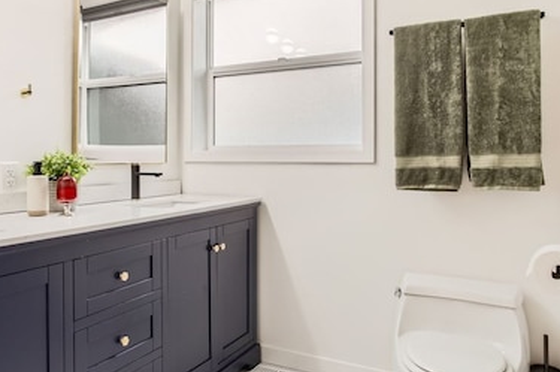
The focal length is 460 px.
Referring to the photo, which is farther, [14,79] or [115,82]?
[115,82]

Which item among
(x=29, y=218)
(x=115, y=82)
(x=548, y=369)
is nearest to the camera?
(x=29, y=218)

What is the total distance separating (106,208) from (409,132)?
1.40m

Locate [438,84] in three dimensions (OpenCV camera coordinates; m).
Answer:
(0.68, -0.44, 2.03)

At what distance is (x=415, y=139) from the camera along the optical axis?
209cm

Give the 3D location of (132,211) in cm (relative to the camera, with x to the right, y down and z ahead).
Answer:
(-62, 10, 191)

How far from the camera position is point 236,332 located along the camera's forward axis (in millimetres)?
2417

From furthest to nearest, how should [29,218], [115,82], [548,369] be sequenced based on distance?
[115,82] → [548,369] → [29,218]

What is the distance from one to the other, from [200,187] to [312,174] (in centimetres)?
72

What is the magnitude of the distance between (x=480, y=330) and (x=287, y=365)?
104 centimetres

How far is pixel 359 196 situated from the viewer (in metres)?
2.34

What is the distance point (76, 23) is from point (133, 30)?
0.40 metres

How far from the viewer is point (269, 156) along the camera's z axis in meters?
2.54

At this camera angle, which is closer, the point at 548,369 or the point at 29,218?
the point at 29,218

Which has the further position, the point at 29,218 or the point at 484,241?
the point at 484,241

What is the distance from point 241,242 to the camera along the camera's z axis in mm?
2440

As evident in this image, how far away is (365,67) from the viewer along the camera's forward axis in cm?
231

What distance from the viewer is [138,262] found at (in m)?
1.73

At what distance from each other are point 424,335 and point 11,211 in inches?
68.1

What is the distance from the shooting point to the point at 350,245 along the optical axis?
2363mm

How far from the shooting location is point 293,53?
8.51ft

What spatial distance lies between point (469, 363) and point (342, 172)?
1.05m

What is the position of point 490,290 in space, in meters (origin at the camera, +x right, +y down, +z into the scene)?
(0.86, 0.42, 1.96)
